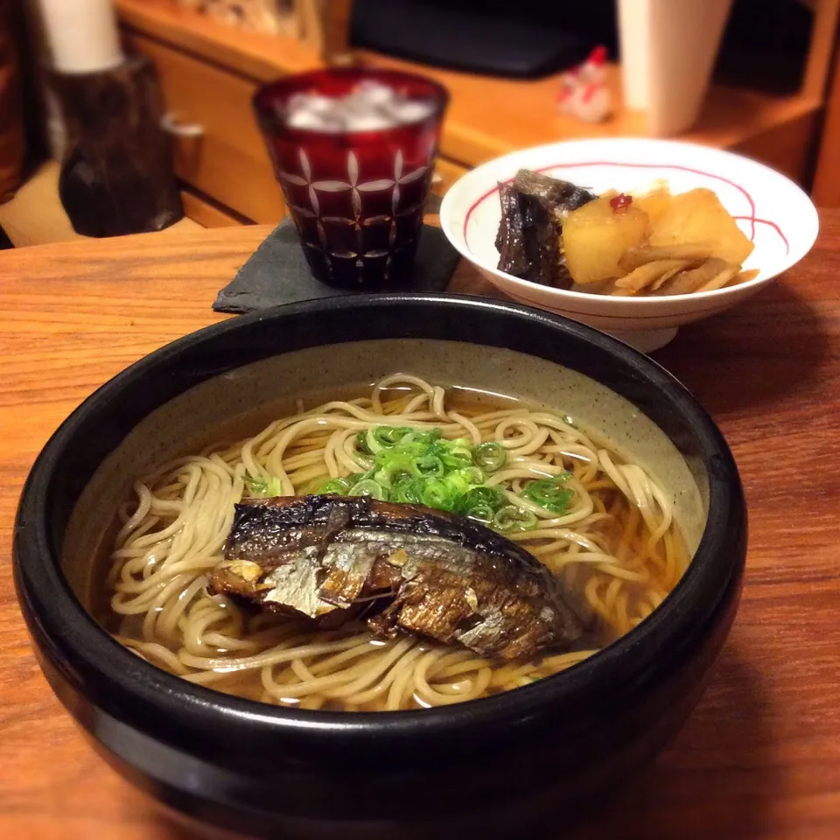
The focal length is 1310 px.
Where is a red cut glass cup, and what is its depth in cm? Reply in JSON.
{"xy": [353, 178], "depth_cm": 51.0}
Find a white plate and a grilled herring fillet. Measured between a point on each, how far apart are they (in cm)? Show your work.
White plate: pixel (637, 172), depth ≈ 57.9 cm
Grilled herring fillet: pixel (395, 574), depth ≈ 37.5 cm
Offset across the image ≈ 18.6 cm
Depth offset = 57.9 − 37.5 = 20.4 cm
Distance = √(offset across the image² + depth offset²) = √(18.6² + 20.4²) = 27.6 cm
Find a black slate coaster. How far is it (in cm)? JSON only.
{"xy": [298, 282], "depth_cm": 54.8}
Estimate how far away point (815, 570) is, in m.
0.411
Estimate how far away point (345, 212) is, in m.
0.521
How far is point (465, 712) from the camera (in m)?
0.306
